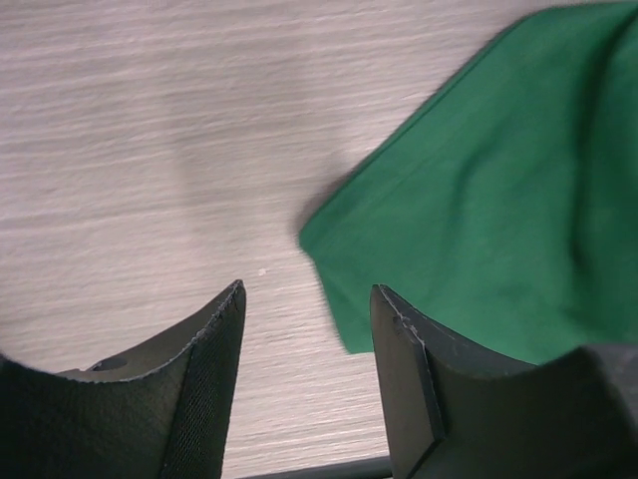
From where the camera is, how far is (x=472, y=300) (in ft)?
0.90

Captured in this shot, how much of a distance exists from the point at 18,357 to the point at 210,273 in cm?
15.2

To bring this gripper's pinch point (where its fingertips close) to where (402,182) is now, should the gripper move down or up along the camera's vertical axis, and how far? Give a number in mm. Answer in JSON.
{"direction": "up", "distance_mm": 58}

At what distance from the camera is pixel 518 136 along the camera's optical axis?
26.3 cm

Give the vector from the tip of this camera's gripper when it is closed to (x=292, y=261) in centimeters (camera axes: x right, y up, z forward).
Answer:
(-1.6, 0.4, 12.5)

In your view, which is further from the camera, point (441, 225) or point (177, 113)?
point (441, 225)

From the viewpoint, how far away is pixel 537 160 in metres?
0.27

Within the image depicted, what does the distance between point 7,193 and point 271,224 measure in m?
0.17

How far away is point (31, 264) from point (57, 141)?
8.6 centimetres

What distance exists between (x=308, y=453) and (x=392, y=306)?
25.5 cm

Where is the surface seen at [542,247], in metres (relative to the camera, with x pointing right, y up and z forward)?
(0.157, -0.004, 0.274)

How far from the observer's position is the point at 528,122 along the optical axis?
0.857ft

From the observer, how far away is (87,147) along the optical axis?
24.5 cm

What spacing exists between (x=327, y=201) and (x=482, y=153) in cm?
11.0

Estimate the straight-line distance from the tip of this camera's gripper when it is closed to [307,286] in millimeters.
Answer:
131

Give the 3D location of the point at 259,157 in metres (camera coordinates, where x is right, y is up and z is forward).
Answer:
(-0.039, 0.055, 0.255)

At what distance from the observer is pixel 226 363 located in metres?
0.11

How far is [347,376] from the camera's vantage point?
0.987 feet

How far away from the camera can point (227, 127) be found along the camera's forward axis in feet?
0.82

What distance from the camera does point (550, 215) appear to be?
275 millimetres

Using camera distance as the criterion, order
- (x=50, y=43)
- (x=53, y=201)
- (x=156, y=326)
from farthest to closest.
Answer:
(x=156, y=326) > (x=53, y=201) > (x=50, y=43)

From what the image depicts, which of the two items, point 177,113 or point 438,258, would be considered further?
point 438,258

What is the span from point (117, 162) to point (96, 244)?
58mm

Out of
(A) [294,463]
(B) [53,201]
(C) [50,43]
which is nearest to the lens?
(C) [50,43]

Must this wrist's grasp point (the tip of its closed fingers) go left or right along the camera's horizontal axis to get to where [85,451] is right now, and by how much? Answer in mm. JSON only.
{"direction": "left", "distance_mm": 26}

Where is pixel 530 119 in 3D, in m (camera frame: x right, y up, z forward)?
(0.142, 0.082, 0.261)

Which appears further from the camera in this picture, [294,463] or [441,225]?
[294,463]
